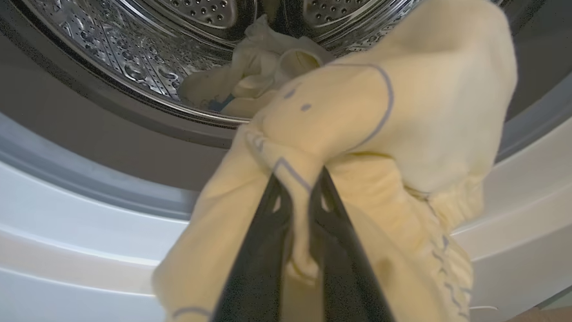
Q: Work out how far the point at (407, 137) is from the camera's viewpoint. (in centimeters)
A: 9.7 cm or so.
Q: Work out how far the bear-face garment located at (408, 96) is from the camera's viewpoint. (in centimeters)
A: 9.2 cm or so.
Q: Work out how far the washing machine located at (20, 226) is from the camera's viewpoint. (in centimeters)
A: 20.9 cm or so.
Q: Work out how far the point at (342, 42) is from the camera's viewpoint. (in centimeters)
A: 45.5 cm or so.
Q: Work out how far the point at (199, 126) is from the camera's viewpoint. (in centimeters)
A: 23.2 cm or so.
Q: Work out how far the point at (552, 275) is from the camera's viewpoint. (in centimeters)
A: 29.8 cm or so.
